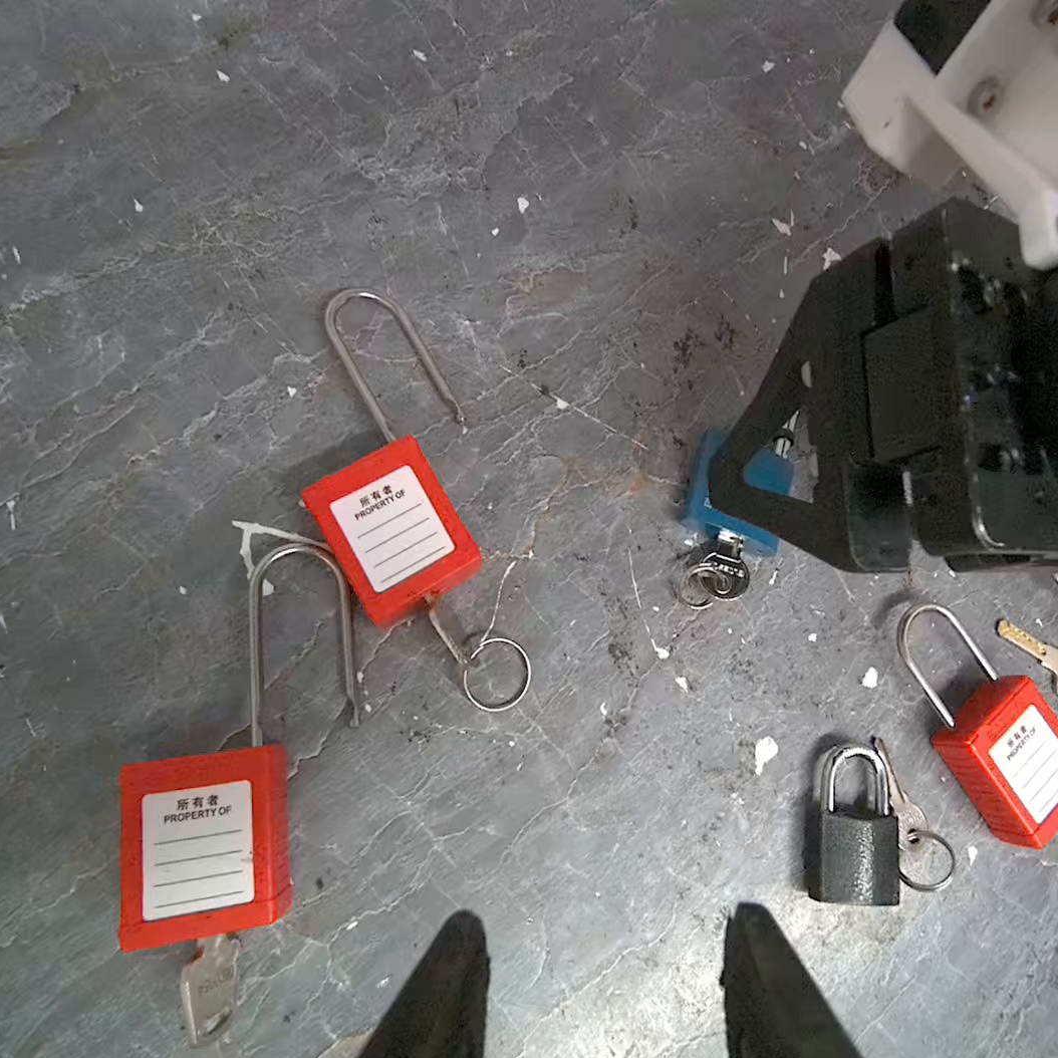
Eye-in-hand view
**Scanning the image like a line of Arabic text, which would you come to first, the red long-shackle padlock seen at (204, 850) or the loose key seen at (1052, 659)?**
The loose key.

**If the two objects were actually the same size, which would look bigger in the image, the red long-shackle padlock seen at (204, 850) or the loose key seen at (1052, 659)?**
The red long-shackle padlock.

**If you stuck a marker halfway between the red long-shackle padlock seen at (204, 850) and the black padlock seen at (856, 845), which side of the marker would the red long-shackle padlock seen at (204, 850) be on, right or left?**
Left.

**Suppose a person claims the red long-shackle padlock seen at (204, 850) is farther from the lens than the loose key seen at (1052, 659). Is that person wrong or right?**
Wrong.

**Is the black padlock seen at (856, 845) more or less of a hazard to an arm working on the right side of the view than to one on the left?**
More.

